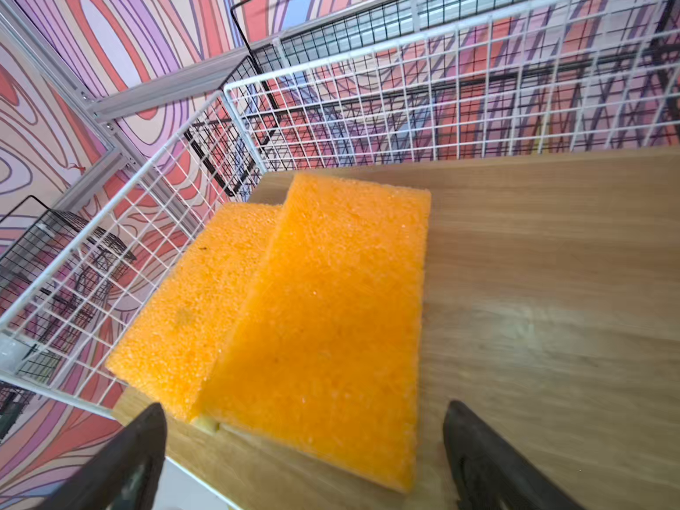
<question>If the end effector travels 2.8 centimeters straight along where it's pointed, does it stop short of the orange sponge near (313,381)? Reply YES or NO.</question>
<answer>NO</answer>
